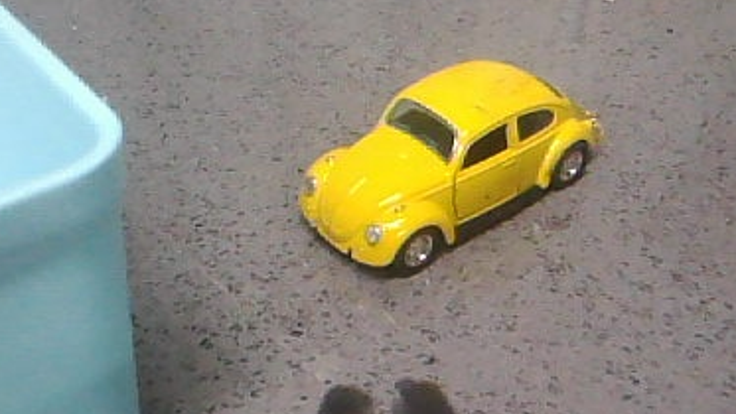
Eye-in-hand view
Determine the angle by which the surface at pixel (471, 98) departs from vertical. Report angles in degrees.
approximately 82°
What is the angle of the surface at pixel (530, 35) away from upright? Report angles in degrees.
approximately 90°
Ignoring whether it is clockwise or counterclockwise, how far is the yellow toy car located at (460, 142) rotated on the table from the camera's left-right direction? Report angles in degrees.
approximately 36°
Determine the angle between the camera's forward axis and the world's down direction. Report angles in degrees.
approximately 51°
